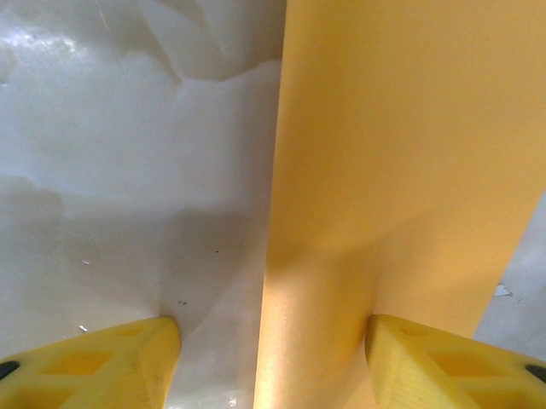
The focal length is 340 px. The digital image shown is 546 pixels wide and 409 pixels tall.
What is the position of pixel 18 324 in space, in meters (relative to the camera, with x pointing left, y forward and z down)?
(0.060, 0.079, 0.028)

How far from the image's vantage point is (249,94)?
6.8 centimetres

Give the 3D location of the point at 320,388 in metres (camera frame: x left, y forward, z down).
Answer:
(-0.017, 0.104, 0.057)

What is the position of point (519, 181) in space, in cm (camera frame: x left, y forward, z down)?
(-7.3, 9.6, -0.8)

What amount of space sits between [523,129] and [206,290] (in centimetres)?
9.4

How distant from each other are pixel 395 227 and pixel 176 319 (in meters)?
0.064

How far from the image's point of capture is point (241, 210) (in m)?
0.080

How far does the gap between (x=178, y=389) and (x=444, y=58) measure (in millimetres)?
116

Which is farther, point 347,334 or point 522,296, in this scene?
point 522,296

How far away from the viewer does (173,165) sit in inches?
2.79

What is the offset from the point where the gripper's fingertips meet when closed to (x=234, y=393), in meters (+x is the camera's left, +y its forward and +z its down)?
(0.012, 0.018, 0.028)

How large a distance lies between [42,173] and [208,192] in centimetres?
3.3

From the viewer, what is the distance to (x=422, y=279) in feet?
0.338

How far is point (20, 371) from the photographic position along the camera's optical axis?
6.2 centimetres

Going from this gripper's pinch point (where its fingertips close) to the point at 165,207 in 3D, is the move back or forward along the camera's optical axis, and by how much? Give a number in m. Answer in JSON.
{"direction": "back", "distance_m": 0.019}

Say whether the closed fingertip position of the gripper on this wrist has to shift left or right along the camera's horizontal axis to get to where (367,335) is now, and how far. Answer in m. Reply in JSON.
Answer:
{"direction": "right", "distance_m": 0.027}

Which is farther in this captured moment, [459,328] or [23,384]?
[459,328]

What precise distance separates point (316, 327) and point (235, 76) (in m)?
0.066

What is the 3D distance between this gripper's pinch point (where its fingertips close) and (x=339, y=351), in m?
0.022

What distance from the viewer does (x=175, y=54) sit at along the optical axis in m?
0.061

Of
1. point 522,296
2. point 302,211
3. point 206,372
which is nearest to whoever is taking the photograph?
point 302,211

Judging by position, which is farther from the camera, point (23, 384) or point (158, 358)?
point (158, 358)

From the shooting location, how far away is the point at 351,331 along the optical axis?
0.314 feet

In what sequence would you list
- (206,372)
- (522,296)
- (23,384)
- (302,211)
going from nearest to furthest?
1. (23,384)
2. (302,211)
3. (206,372)
4. (522,296)

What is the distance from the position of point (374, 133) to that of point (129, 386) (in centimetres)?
7.3

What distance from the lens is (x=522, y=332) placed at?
14.2 centimetres

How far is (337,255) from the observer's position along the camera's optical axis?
8.4 centimetres
